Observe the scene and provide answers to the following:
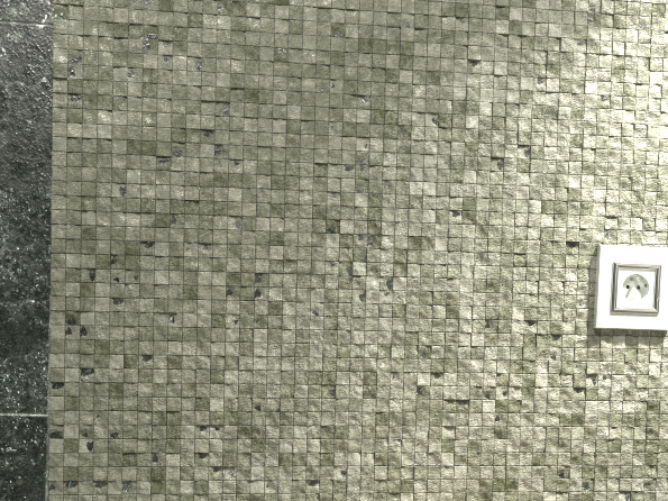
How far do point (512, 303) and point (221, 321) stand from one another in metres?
0.44

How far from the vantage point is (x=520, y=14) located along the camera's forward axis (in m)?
1.48

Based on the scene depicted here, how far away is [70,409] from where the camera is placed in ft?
4.69

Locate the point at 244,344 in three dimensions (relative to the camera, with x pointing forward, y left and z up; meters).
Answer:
(1.45, 0.13, -0.14)

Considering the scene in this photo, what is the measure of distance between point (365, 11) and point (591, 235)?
48cm

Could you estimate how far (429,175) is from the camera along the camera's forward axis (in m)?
1.47

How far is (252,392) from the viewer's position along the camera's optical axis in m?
1.45

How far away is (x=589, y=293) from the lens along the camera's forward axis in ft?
4.88

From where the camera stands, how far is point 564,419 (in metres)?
1.49

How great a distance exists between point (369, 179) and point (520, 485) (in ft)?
1.72

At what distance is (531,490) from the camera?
148 cm

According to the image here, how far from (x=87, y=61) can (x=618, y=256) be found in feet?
2.72

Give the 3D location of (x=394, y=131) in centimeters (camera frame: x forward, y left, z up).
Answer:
(146, -9, 17)

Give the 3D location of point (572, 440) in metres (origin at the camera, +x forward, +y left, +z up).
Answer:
(1.49, -0.37, -0.29)

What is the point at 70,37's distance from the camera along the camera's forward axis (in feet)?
4.69

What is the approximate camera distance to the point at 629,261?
58.3 inches

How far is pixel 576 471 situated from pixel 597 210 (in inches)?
16.0

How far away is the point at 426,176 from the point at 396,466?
44cm
